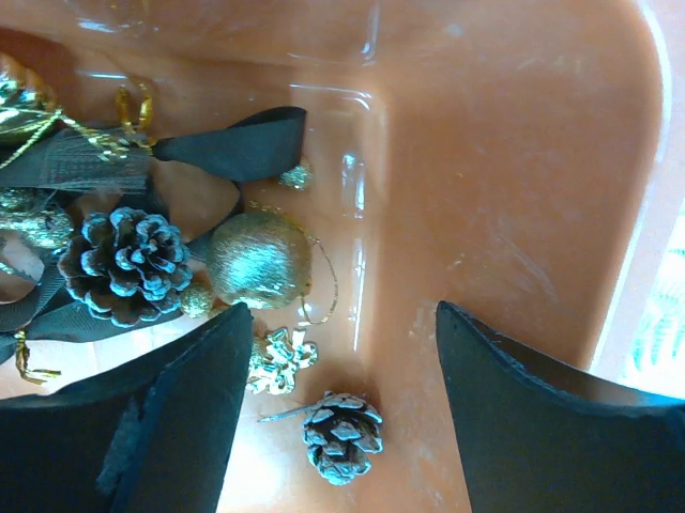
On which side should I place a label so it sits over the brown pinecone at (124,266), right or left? Left
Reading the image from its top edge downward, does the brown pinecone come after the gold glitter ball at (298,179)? Yes
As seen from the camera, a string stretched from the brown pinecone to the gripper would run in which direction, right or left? Right
